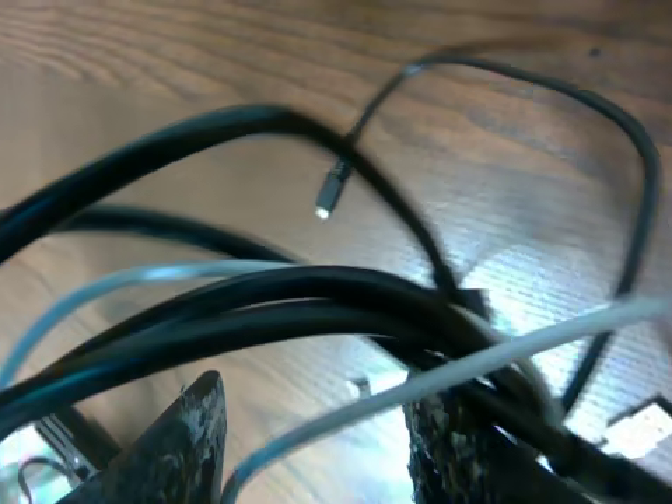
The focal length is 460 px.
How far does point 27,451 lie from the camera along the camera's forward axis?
530mm

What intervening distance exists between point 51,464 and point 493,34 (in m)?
0.621

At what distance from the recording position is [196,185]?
1.069ft

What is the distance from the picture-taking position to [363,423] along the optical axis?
284 mm

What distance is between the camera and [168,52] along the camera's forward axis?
1.035 ft

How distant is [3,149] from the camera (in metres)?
0.502

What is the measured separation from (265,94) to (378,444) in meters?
0.225

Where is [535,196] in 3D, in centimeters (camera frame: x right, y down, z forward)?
(8.7, -2.4, 20.5)

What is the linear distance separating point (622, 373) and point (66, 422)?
22.07 inches

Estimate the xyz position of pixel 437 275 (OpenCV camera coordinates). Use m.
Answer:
(0.052, 0.012, 0.238)

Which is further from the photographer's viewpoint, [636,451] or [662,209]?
[636,451]

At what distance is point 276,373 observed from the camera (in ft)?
1.044

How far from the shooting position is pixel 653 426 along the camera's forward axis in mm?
198

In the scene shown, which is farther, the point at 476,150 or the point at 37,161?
the point at 37,161

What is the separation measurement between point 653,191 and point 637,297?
43mm

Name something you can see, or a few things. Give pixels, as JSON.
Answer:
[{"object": "white cable", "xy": [531, 347]}]

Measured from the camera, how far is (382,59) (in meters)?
0.230

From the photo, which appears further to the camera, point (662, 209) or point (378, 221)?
point (378, 221)
